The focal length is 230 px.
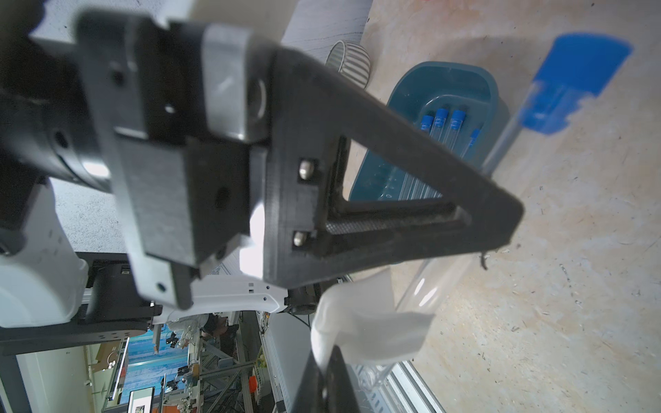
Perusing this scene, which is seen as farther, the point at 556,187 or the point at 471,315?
the point at 471,315

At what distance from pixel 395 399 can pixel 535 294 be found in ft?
0.851

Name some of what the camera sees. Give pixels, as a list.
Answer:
- white wipe (365,322)

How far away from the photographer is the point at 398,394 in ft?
1.205

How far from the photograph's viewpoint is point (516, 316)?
9.89 inches

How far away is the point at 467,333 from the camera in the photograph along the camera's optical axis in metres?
0.292

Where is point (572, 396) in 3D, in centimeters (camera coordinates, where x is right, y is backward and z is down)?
(22.7, -21.1, 15.1)

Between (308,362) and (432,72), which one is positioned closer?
(308,362)

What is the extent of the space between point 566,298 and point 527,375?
85mm

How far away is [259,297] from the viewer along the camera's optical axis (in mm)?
381

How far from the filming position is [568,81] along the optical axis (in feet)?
0.197

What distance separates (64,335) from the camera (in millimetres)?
252

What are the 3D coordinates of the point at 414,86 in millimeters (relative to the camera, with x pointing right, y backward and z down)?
(126, -329, -176)

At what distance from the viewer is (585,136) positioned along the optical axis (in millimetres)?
217

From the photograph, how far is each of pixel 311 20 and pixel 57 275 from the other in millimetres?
578

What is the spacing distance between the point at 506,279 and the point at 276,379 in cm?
75.2

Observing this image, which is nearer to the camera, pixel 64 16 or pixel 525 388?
pixel 525 388

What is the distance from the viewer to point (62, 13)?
13.92 inches
